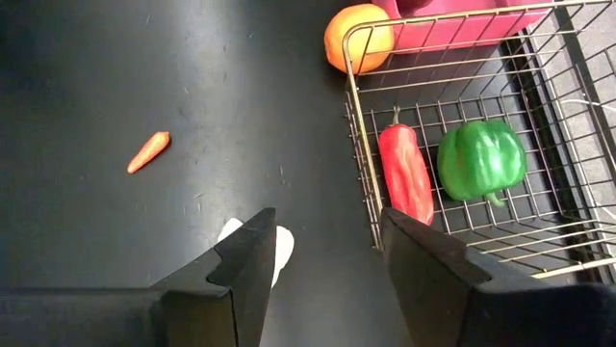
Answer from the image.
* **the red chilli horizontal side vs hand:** Right.
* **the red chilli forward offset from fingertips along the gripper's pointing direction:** 210 millimetres.
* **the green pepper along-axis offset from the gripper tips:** 186 millimetres.
